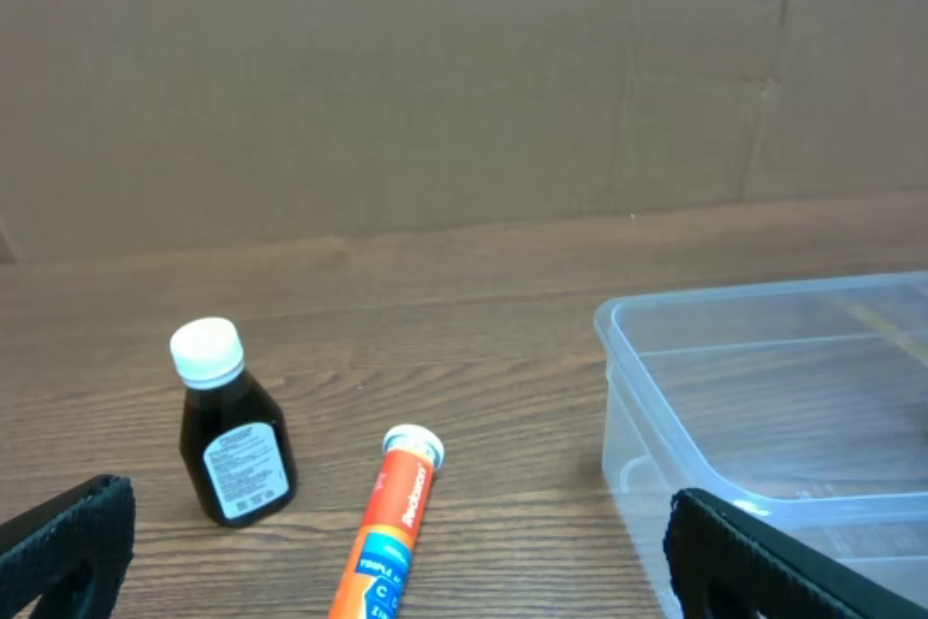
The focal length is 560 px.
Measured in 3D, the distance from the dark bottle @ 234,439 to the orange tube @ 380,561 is 0.089 m.
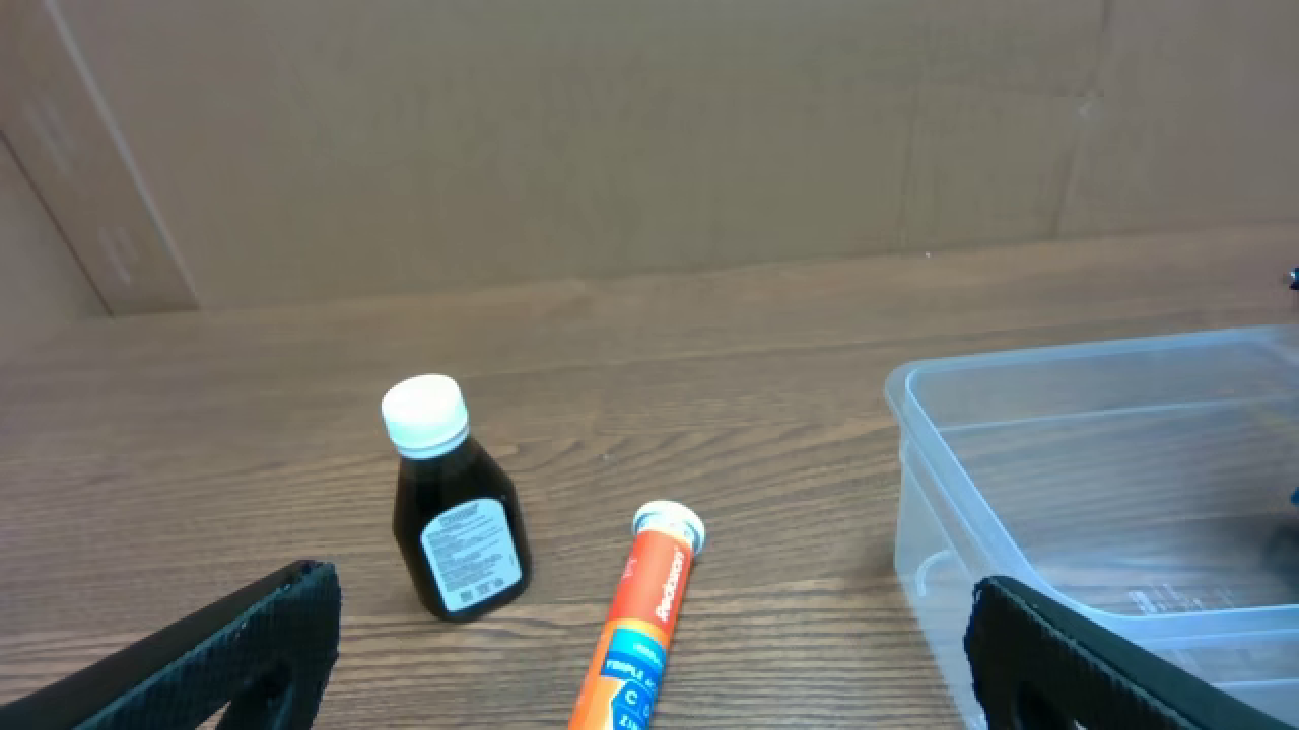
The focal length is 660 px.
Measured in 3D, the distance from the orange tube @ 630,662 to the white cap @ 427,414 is 0.119 m.
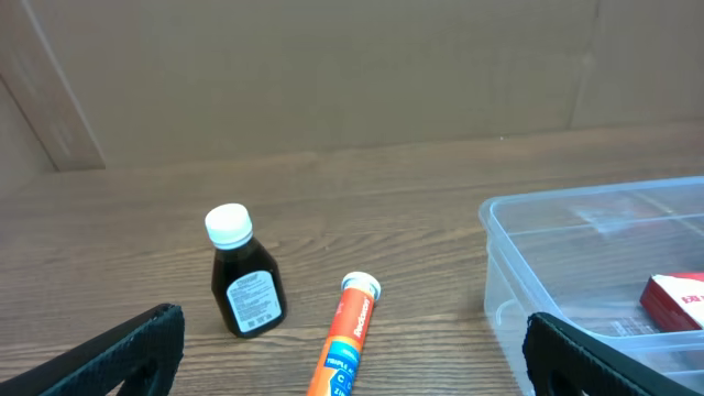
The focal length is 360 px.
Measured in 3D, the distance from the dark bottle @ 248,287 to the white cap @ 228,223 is 0.053 m.
